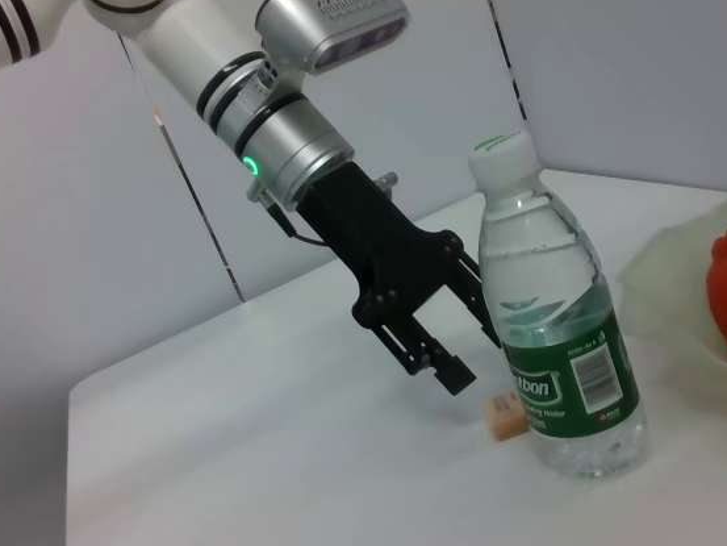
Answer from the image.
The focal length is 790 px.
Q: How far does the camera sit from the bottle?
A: Depth: 38.3 cm.
